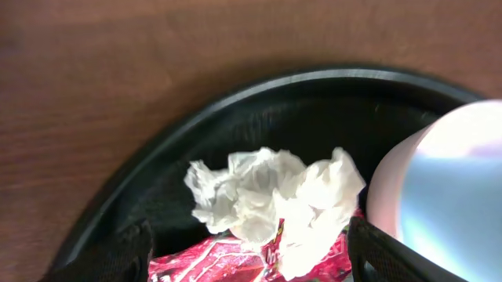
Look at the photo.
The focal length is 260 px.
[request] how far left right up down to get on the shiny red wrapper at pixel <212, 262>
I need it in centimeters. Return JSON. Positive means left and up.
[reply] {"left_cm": 2.2, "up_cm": -5.2}
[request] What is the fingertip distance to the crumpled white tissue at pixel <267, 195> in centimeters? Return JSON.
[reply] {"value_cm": 4.9}
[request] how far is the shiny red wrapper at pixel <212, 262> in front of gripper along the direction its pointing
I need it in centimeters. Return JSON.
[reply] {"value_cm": 2.7}
